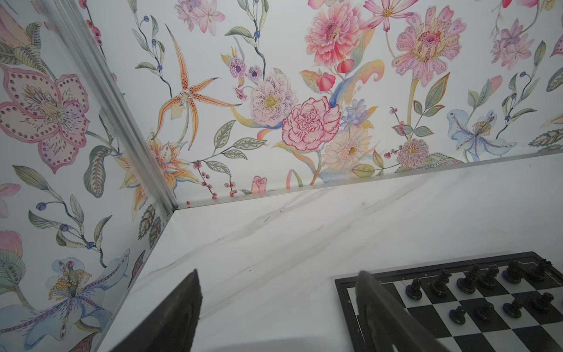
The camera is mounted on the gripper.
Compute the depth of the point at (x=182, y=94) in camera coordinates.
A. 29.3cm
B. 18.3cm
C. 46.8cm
C
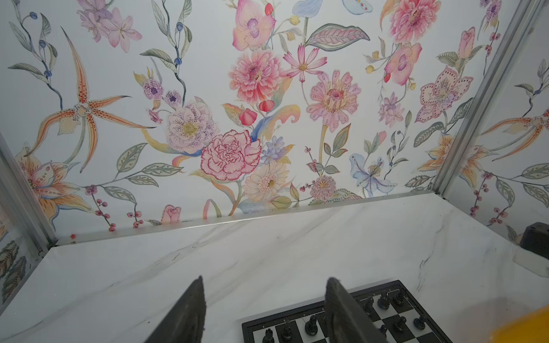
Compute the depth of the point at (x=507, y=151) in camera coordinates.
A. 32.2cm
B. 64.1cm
B
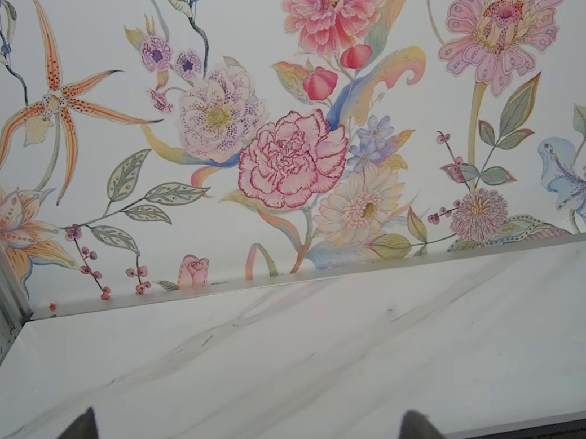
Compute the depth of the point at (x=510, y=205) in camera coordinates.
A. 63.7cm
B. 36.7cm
A
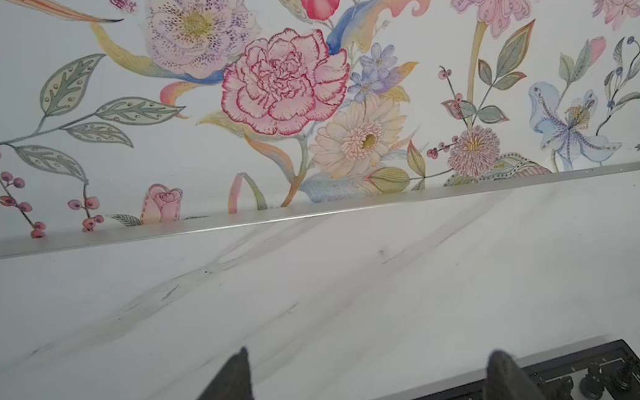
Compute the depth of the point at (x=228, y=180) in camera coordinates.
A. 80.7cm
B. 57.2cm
B
